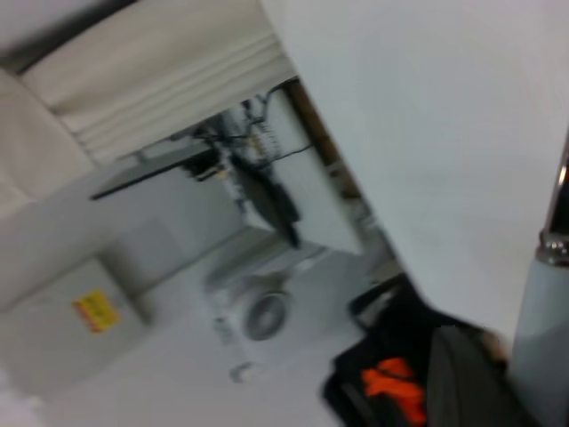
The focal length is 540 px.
> I want to know how far the spot at 46,321 is from the camera. I need it in meters. A rough figure will do.
2.7
> Who's farther from the camera here, the spot at 171,20 or the spot at 124,369?
spot at 124,369
> For this image, is the spot at 89,339 less than 2 m away from the camera? Yes or no?
no
